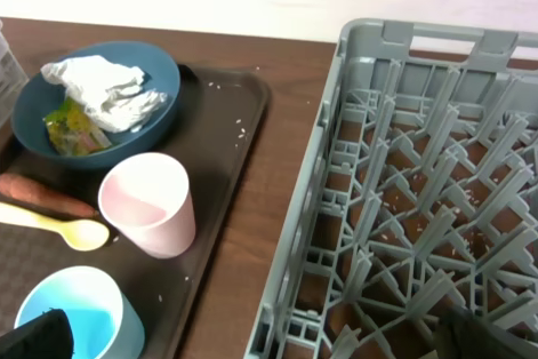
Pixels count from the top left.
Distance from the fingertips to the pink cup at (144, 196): 27.5 centimetres.
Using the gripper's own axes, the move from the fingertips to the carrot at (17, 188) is 25.0 centimetres left, 7.9 centimetres down and 29.6 centimetres forward.
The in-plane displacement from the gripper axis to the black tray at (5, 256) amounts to 25.3 centimetres left and 13.8 centimetres down.
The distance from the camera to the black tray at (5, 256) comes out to 38.3 centimetres.
